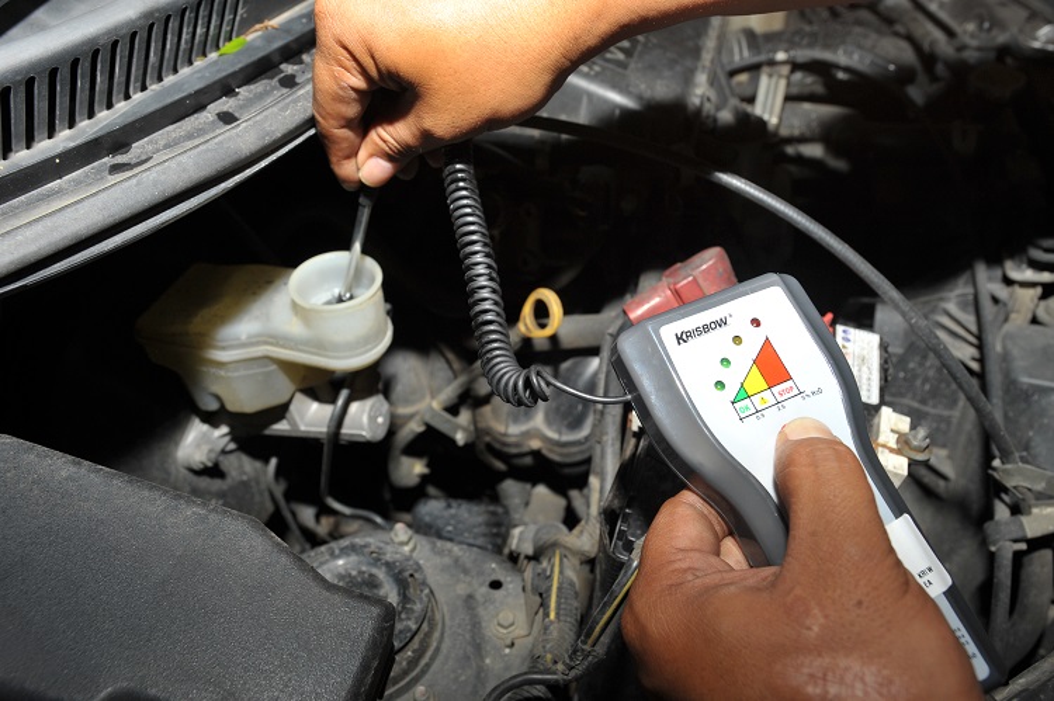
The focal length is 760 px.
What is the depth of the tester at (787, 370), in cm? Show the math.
Edge pixels: (777, 272), (985, 687)
Real size ≈ 15.1 cm
Size in pixels = √((985 − 777)² + (687 − 272)²) = 464 px
Depth = focal length × real size / size in pixels = 760 × 15.1 / 464 = 24.7 cm
